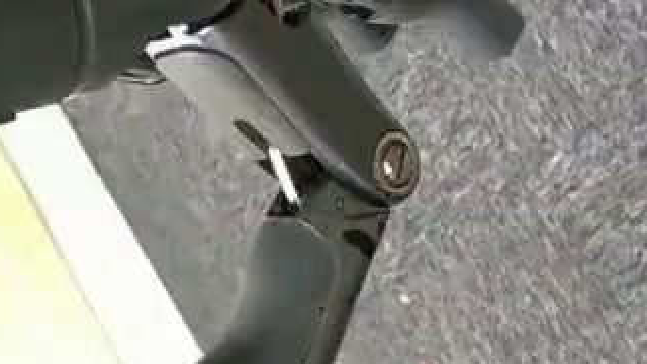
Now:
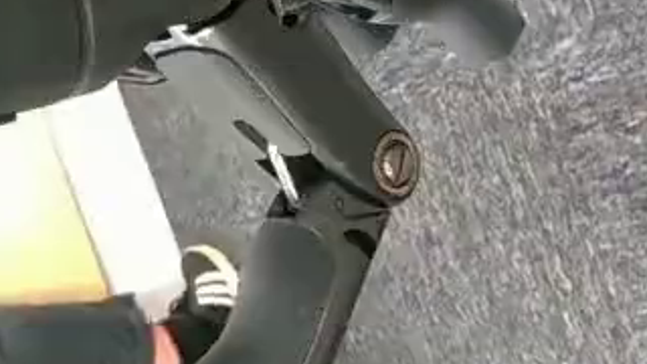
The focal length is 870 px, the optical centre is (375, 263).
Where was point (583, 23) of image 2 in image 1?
[565, 135]
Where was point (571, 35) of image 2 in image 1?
[558, 150]
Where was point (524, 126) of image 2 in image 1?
[539, 242]
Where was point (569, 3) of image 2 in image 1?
[548, 122]
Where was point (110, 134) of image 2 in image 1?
[174, 343]
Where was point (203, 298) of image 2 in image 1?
out of view
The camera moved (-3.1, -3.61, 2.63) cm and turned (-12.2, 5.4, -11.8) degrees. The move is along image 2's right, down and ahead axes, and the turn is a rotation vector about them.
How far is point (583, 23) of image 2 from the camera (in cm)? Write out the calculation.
Same point in image 1: (565, 135)
Lens distortion: small
With the camera's turn undone = (565, 135) rotated by (12.2, -5.4, 11.8) degrees = (530, -22)
Shift in x = 530 - 583 = -53 px
Pixels from centre = 530 - 375 = 155 px
Depth = (focal length × move right - pixels from centre × move ahead) / shift = (870 × (-3.1) - 155 × 2.63) / (-53) = (-2697 - 407.65) / (-53) = -3104.65 / (-53) = 58.6 cm
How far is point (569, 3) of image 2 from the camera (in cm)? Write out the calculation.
Same point in image 1: (548, 122)
Lens distortion: small
With the camera's turn undone = (548, 122) rotated by (12.2, -5.4, 11.8) degrees = (517, -40)
Shift in x = 517 - 569 = -52 px
Pixels from centre = 517 - 375 = 142 px
Depth = (focal length × move right - pixels from centre × move ahead) / shift = (870 × (-3.1) - 142 × 2.63) / (-52) = (-2697 - 373.46) / (-52) = -3070.46 / (-52) = 59.0 cm
